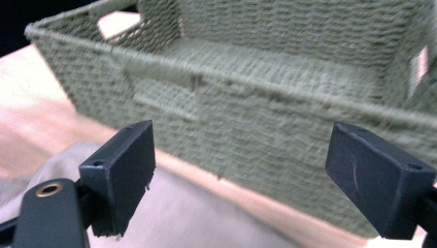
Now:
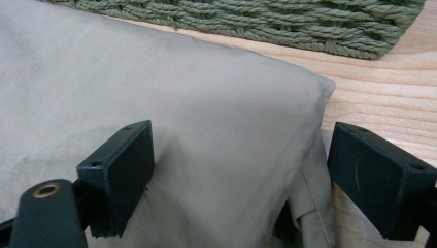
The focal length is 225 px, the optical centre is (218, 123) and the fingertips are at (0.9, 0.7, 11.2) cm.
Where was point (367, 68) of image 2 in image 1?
[360, 246]
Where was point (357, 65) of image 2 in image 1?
[352, 240]
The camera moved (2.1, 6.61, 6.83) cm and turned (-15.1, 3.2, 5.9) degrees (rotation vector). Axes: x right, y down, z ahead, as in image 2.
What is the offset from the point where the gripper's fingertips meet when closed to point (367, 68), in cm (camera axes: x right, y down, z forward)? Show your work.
In image 1: (360, 246)
Lens distortion: small
With the camera's turn undone = (360, 246) rotated by (15.1, -3.2, -5.9) degrees = (339, 163)
Shift in y = 163 - 68 = 95 px
Pixels from centre = 163 - 123 = 40 px
Depth = (focal length · move down - pixels from centre · move ahead) / shift = (225 · 6.61 - 40 · 6.83) / 95 = (1487.25 - 273.2) / 95 = 1214.05 / 95 = 12.8 cm
Right of the camera = (x - centre x) · depth / focal length = (367 - 218) · 12.8 / 225 = 8.5 cm
Down from the camera = (y - centre y) · depth / focal length = (68 - 123) · 12.8 / 225 = -3.1 cm
From the fingertips = (right, down, depth) - fingertips = (8.5, -3.1, 12.8) - (0.9, 0.7, 11.2) = (7.6, -3.8, 1.6) cm
Between the fingers? no
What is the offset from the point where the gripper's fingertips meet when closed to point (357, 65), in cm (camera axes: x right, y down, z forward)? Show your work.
In image 1: (352, 240)
Lens distortion: small
With the camera's turn undone = (352, 240) rotated by (15.1, -3.2, -5.9) degrees = (332, 158)
Shift in y = 158 - 65 = 93 px
Pixels from centre = 158 - 123 = 35 px
Depth = (focal length · move down - pixels from centre · move ahead) / shift = (225 · 6.61 - 35 · 6.83) / 93 = (1487.25 - 239.05) / 93 = 1248.2 / 93 = 13.4 cm
Right of the camera = (x - centre x) · depth / focal length = (357 - 218) · 13.4 / 225 = 8.3 cm
Down from the camera = (y - centre y) · depth / focal length = (65 - 123) · 13.4 / 225 = -3.5 cm
From the fingertips = (right, down, depth) - fingertips = (8.3, -3.5, 13.4) - (0.9, 0.7, 11.2) = (7.4, -4.2, 2.2) cm
Between the fingers? no
